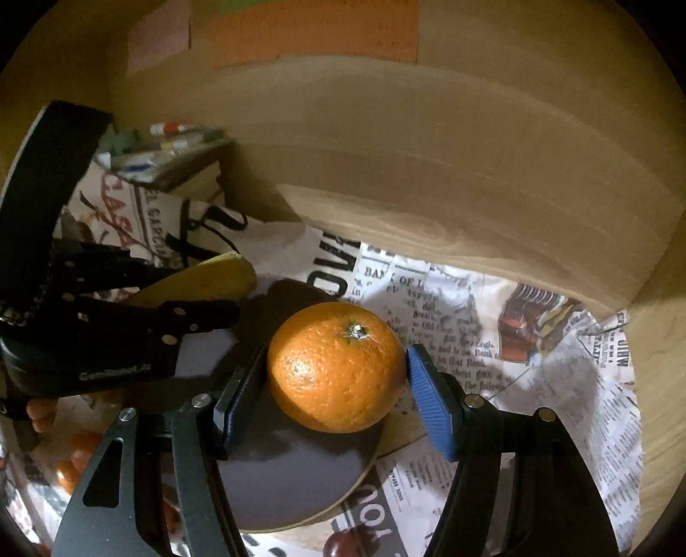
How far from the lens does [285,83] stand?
0.184 meters

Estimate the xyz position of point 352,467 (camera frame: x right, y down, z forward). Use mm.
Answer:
(9, 107, 126)

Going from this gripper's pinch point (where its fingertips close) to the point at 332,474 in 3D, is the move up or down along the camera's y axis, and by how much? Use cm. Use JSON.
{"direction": "down", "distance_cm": 7.5}

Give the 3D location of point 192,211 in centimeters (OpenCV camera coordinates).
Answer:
(-12.9, -6.4, 20.5)

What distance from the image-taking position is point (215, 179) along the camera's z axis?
0.843 feet

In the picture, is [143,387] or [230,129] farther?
[230,129]

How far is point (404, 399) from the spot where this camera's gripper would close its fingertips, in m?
0.080

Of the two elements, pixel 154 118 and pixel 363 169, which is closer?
pixel 363 169

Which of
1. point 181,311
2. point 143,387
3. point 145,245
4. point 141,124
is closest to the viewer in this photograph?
point 181,311

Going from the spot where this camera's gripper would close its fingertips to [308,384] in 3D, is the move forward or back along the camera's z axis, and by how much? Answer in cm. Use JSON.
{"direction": "back", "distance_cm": 4.0}

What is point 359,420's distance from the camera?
0.090m

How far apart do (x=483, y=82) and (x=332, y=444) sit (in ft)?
0.888

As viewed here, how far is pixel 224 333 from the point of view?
197mm

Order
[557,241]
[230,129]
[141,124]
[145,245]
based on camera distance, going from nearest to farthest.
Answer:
1. [557,241]
2. [145,245]
3. [230,129]
4. [141,124]

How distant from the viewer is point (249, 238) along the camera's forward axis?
25.2 centimetres

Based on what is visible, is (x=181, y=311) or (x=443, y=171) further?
(x=443, y=171)

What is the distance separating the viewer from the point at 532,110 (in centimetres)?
12.4

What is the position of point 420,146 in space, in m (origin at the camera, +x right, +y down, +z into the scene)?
(0.069, -0.112, 0.188)

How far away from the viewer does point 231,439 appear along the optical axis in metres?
0.061

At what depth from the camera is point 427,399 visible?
0.270 feet

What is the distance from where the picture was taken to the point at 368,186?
23.1 centimetres

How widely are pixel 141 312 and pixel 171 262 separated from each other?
154 millimetres

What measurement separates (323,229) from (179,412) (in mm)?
242

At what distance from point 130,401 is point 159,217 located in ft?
0.519

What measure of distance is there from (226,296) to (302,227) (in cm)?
13.3

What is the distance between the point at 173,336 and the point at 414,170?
0.697 feet

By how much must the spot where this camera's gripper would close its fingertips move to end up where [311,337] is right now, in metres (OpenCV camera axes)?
(-0.010, -0.016, -0.030)
